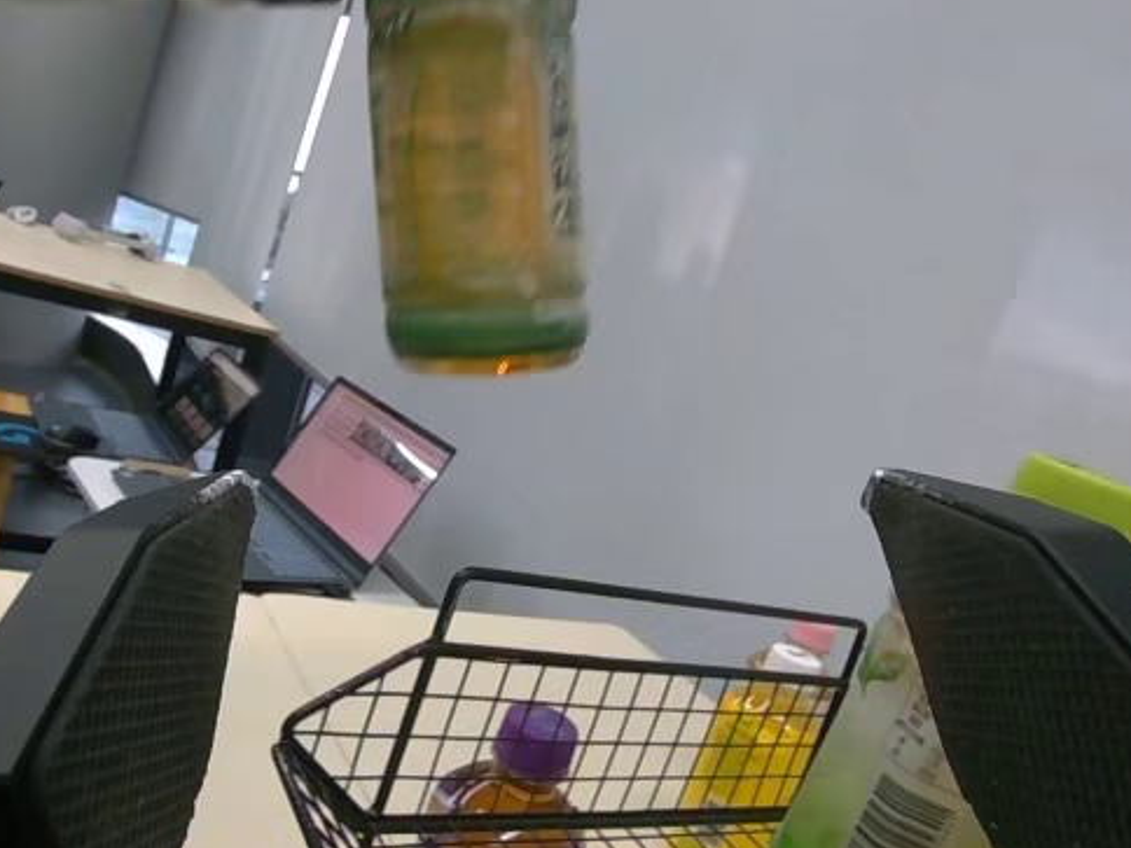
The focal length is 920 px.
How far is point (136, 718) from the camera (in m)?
0.069
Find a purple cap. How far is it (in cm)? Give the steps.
Location: (536, 737)
Edge pixels: (501, 724), (570, 759)
Span in the image = sqrt((570 - 501)^2 + (759 - 724)^2) = 77 px
Physical span: about 2.8 cm
Depth = focal length * physical span / span in the image = 920 * 2.8 / 77 = 33.5 cm
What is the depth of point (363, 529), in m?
1.150
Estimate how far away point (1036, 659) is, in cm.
7.2
